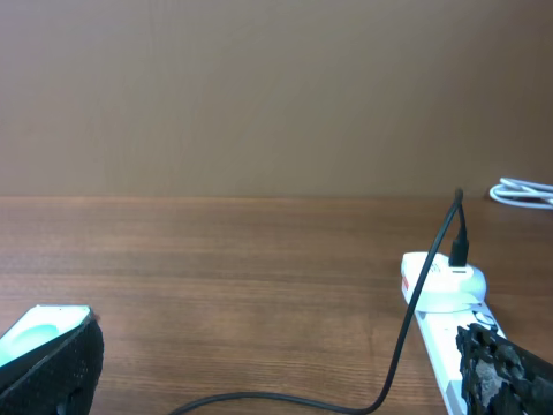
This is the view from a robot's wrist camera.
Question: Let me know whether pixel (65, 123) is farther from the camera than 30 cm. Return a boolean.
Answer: True

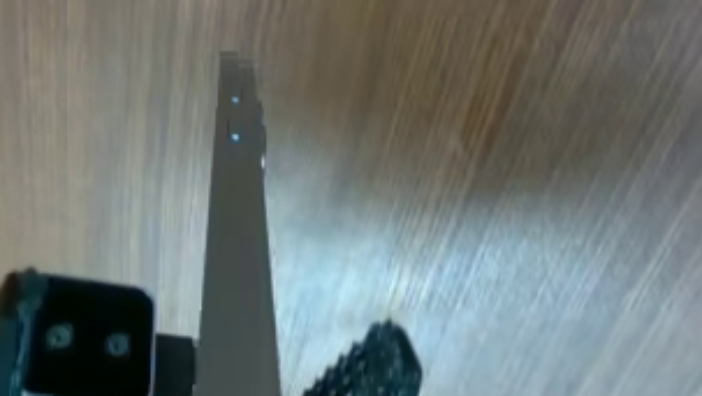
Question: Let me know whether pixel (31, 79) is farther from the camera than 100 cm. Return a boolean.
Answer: False

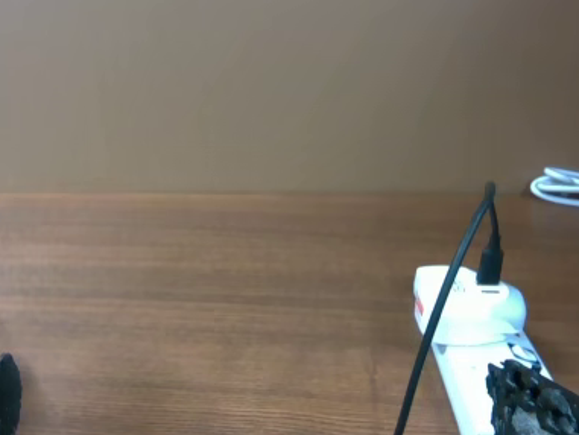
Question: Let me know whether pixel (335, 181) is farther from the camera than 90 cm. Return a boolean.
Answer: False

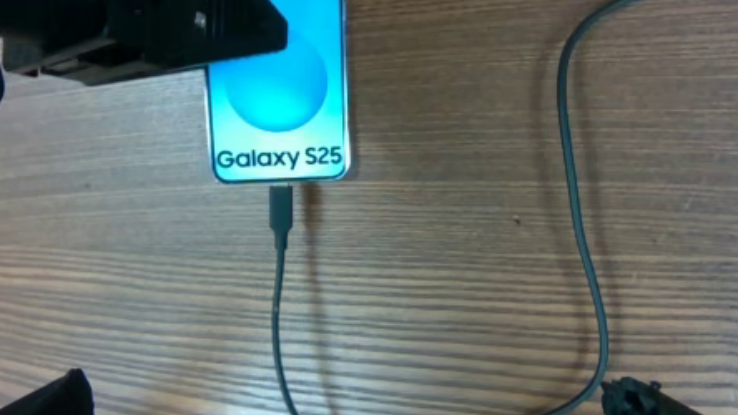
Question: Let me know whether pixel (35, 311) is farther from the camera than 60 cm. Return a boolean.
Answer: False

